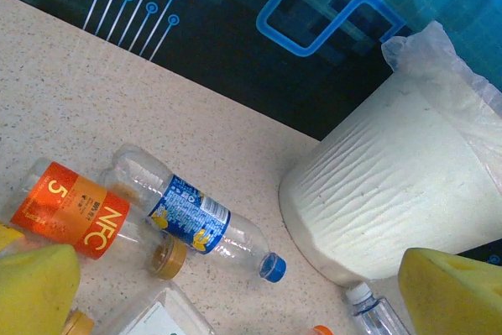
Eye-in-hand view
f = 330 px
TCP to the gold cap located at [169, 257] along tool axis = 156 mm.
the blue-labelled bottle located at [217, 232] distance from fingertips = 256 mm.
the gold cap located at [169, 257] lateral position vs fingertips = Left: 64 mm.
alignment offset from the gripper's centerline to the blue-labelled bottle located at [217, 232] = Left: 21 mm and down: 165 mm.
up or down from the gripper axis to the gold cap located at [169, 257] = Down.
